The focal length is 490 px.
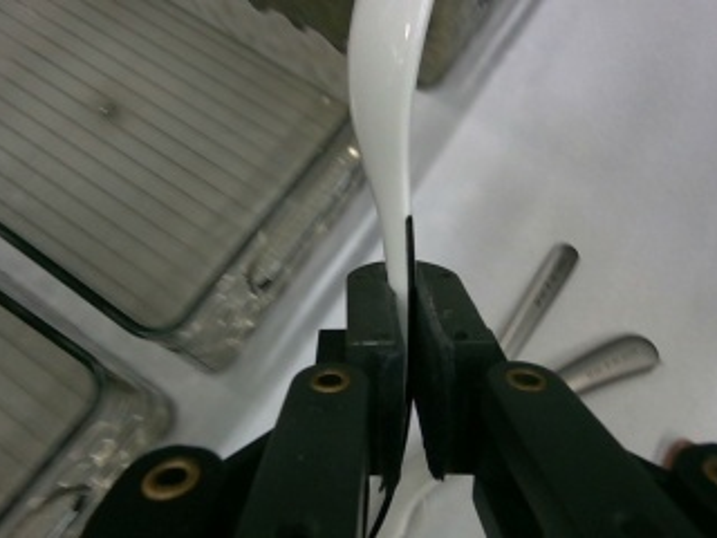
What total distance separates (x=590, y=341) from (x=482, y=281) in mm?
55

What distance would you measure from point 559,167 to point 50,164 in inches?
9.97

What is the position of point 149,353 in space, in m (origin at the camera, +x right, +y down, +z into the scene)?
(-0.089, 0.036, 0.205)

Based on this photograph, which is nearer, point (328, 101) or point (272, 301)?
point (272, 301)

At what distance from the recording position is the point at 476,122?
26.0 centimetres

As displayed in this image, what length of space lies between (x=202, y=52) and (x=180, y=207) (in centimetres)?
9.3

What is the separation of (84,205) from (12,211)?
0.032 metres

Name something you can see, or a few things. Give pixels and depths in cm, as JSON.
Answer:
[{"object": "spoon", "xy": [384, 124], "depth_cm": 8.2}]

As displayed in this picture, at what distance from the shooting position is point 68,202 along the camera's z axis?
0.225 metres

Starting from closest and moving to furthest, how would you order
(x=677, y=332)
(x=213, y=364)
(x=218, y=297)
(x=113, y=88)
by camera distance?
(x=218, y=297), (x=213, y=364), (x=677, y=332), (x=113, y=88)

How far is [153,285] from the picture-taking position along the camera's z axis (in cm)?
21.3

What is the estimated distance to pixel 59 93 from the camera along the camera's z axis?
0.807ft

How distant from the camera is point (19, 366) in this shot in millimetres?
199

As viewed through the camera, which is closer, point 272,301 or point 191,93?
point 272,301

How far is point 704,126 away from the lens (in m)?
0.269

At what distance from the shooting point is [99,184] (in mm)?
229

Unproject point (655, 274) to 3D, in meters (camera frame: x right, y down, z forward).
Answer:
(0.144, 0.003, 0.235)

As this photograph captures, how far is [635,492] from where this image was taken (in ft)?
0.156
